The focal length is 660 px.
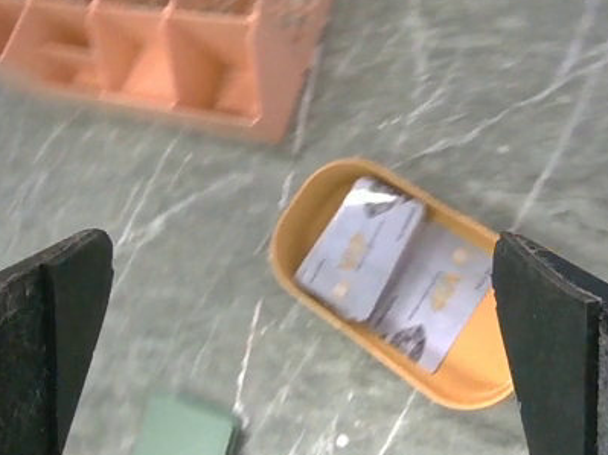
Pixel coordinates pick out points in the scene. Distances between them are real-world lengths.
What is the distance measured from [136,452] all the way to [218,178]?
21.7 cm

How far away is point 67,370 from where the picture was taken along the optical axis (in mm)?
130

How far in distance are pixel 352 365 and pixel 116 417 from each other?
19.6 centimetres

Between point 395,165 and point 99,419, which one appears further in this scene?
point 99,419

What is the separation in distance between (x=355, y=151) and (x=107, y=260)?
36.6 cm

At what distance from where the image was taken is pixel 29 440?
115 mm

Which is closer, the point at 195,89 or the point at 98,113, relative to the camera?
the point at 195,89

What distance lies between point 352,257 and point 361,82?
0.152 meters

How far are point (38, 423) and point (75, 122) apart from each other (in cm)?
56.3

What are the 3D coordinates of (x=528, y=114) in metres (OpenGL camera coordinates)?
(0.159, 0.080, -0.457)

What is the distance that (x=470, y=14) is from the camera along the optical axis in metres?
0.497

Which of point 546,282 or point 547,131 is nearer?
point 546,282

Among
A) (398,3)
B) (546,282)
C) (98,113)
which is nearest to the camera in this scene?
(546,282)

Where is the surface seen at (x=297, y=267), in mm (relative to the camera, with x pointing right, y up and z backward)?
(-4, -27, -472)

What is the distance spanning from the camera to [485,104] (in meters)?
0.472

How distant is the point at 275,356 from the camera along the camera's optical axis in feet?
1.593

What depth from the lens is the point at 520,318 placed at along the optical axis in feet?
0.421

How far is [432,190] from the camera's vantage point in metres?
0.471

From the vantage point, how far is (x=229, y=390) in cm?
49.3

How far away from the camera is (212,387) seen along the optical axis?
49.9 cm

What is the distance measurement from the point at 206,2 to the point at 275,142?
13.2 cm

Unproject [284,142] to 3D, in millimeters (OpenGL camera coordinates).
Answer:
(-16, 70, -533)

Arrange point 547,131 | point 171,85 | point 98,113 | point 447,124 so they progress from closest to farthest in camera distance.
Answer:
point 547,131 → point 447,124 → point 171,85 → point 98,113
